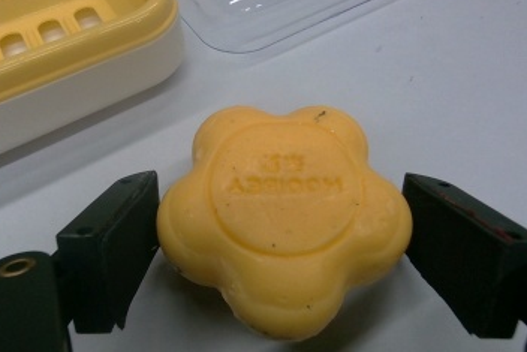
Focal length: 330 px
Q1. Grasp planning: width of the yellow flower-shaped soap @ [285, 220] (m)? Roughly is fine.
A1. 0.06 meters

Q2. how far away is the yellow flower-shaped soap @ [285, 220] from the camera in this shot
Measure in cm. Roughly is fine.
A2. 7 centimeters

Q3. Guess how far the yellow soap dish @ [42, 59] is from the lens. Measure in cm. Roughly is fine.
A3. 10 centimeters

